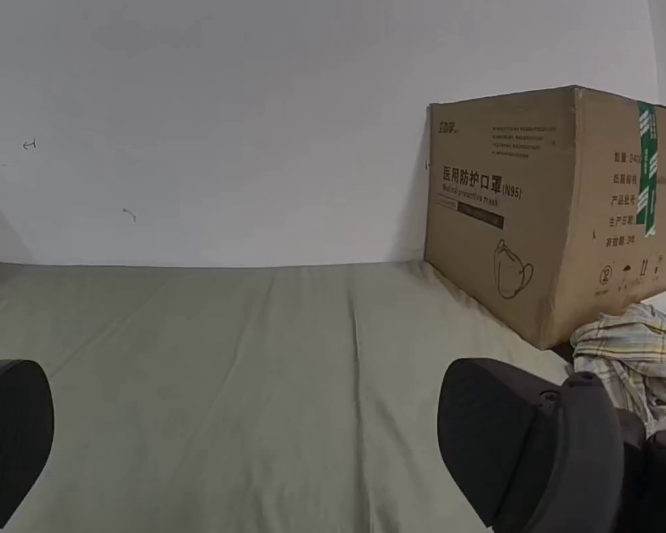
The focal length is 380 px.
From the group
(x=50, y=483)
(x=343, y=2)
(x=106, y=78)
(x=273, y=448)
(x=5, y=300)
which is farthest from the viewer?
(x=343, y=2)

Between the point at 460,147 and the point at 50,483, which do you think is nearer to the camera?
the point at 50,483

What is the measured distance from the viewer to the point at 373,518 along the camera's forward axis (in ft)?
1.194

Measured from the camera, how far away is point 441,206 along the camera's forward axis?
3.653 feet

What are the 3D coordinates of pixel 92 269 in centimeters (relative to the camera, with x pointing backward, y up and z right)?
(-97.7, -3.4, -70.2)

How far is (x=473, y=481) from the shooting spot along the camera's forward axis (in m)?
0.083

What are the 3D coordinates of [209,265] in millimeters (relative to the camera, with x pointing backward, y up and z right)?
(-1097, -2, -365)

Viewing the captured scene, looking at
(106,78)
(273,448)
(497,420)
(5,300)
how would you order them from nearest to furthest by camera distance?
(497,420) < (273,448) < (5,300) < (106,78)

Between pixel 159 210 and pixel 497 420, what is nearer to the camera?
pixel 497 420

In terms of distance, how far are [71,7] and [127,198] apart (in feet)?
2.068

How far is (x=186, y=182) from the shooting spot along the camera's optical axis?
3.295 feet

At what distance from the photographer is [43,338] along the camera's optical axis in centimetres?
59.5

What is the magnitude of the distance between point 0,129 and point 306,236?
3.405 ft

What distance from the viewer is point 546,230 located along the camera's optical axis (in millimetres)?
692

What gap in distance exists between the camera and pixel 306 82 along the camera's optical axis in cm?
99.4

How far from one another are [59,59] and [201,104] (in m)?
0.477

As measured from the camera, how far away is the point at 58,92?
821 millimetres

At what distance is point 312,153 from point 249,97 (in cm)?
24.2

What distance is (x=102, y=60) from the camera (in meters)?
0.829

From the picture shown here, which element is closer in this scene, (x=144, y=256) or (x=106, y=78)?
(x=106, y=78)

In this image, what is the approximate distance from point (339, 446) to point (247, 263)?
0.744m

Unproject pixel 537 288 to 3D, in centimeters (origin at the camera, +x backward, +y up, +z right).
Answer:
(-72.4, -6.0, 41.8)

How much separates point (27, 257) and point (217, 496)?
1.064 m
